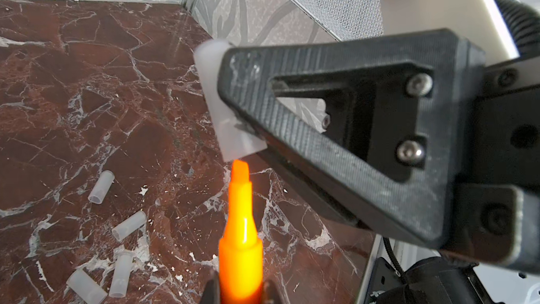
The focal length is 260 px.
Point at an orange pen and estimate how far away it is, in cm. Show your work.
Pixel: (239, 250)
Edges: (219, 270), (262, 270)
Apparent span = 262 - 219 = 43 px
Actual span ≈ 1.3 cm
Distance = focal length · actual span / apparent span = 260 · 1.3 / 43 = 7.9 cm
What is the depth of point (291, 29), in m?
0.652
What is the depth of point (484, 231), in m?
0.071
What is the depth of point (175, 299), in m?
0.284
